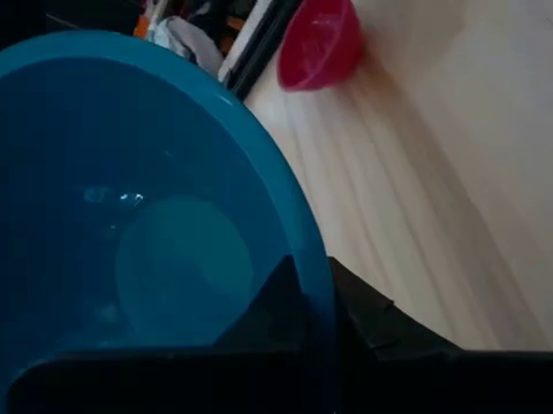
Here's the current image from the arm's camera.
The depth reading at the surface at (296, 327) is 6.5 centimetres.
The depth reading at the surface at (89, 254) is 16.2 centimetres.
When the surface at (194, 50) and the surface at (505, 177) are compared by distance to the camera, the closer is the surface at (505, 177).
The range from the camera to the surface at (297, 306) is 7.3 centimetres.
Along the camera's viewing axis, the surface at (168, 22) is 167.3 centimetres out.
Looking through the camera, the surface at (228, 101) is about 9.2 centimetres away.
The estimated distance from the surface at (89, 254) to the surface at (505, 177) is 23.8 centimetres.
